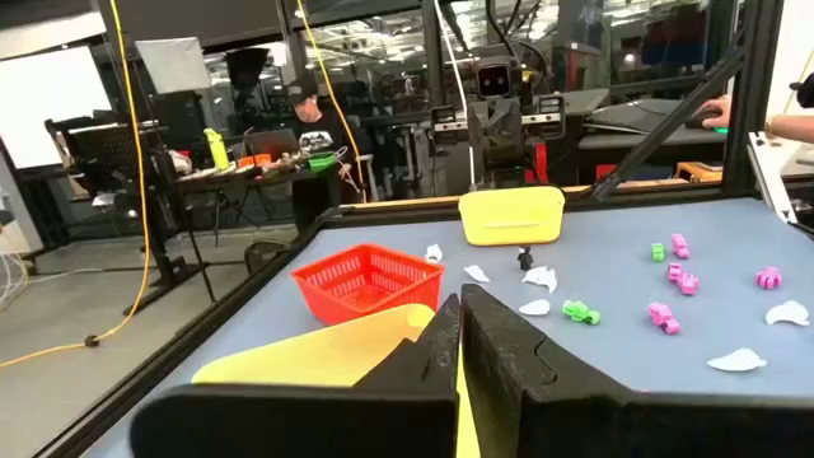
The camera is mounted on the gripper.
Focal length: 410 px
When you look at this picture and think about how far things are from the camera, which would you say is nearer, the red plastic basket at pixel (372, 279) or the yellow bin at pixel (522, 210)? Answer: The red plastic basket
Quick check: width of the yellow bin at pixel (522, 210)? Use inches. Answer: 5.7 in
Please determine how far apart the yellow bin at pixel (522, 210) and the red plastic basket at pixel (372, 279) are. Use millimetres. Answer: 280 mm
